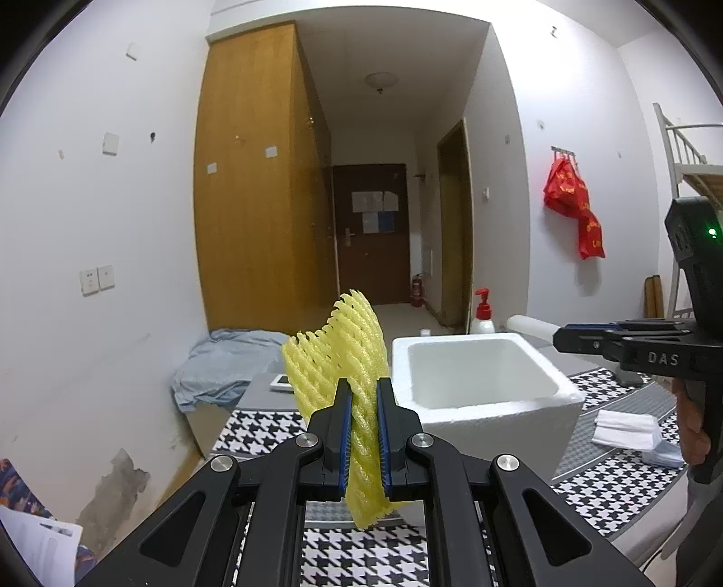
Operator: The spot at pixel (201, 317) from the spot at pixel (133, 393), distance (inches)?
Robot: 27.5 in
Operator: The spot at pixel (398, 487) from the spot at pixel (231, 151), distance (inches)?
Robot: 65.6 in
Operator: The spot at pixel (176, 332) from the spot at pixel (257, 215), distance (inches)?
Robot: 29.0 in
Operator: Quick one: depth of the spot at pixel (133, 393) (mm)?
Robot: 796 mm
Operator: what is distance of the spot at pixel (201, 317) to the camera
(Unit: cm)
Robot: 142.5 cm
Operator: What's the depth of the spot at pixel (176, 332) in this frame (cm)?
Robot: 115.9 cm
